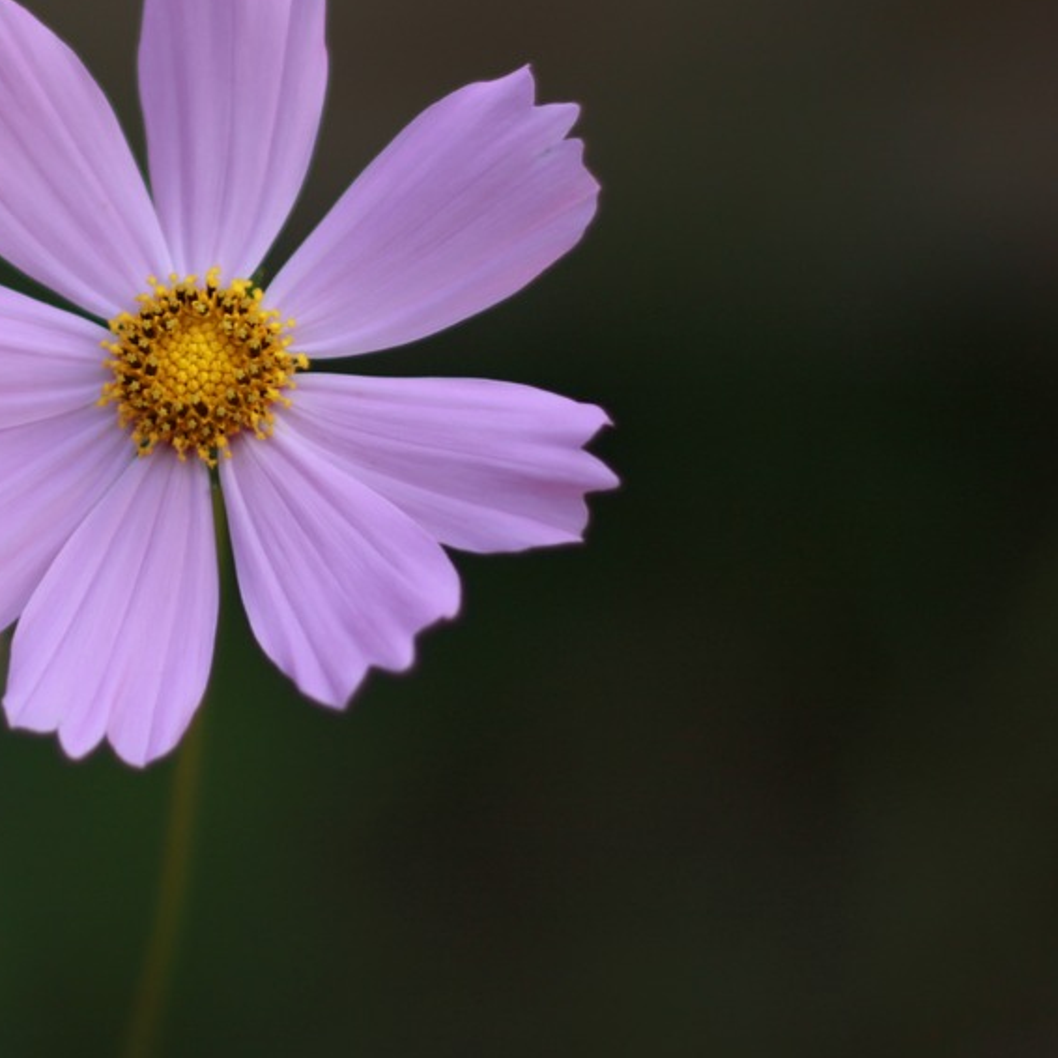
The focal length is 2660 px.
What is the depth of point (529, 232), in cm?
19.8
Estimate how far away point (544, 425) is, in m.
0.193
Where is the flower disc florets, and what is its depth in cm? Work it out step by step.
Position in the image: (199, 367)
Edges: (103, 402), (292, 328)
Apparent span = √((292 − 103)² + (402 − 328)²) = 203 px
True span ≈ 1.6 cm
Depth = focal length × true span / apparent span = 2660 × 1.6 / 203 = 21.0 cm
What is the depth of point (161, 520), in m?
0.210
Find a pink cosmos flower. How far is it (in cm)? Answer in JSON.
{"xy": [184, 359], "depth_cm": 21.4}
